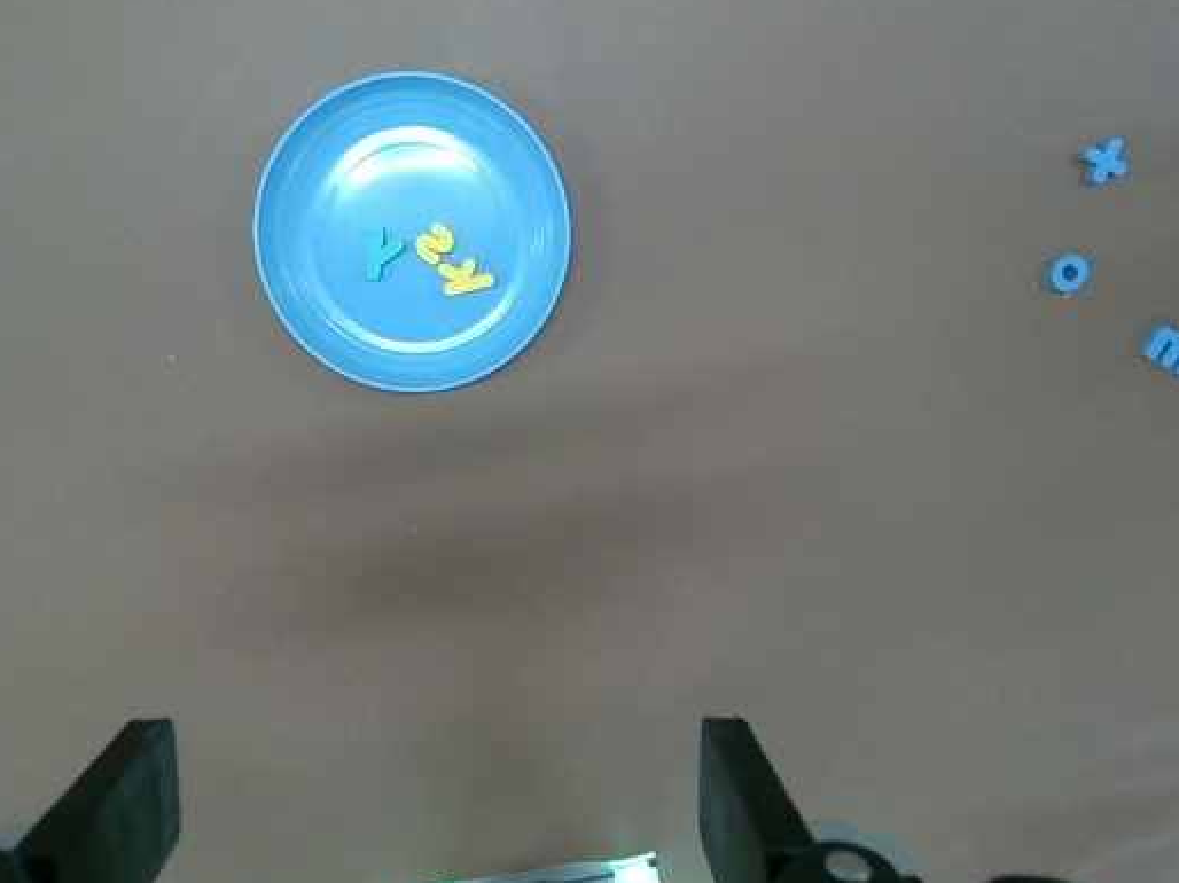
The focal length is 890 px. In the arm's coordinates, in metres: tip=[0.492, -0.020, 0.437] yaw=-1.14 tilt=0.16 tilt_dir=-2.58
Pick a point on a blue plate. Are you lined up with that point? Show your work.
Blue plate: at (411, 198)
Going straight down, the gripper lands at: (467, 337)
Offset right in the picture ≈ -0.033 m
Offset up in the picture ≈ 0.090 m
Picture right, in the arm's axes = (cos(yaw), sin(yaw)) = (cos(-1.14), sin(-1.14)) = (0.418, -0.909)
Picture up, in the arm's axes = (-sin(yaw), cos(yaw)) = (0.909, 0.418)
Move = offset right * picture right + offset up * picture up = -0.033 * (0.418, -0.909) + 0.090 * (0.909, 0.418) = (0.068, 0.068) m
Goal = tip + move = (0.492, -0.020) + (0.068, 0.068) = (0.560, 0.048) m
Distance to move = sqrt(0.068^2 + 0.068^2) = 0.096 m
Lined up (within 0.02 m)? 0.096 >= 0.02, so no
